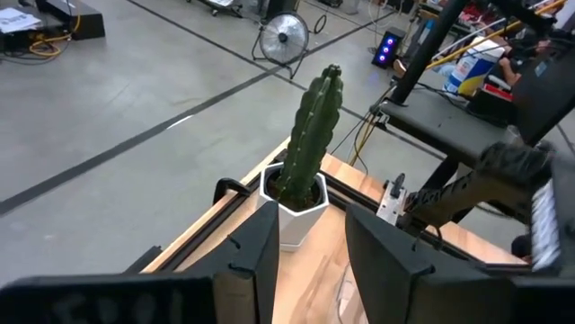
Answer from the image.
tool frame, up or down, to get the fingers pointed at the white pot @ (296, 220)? down
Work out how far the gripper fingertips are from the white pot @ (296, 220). 41.9 centimetres
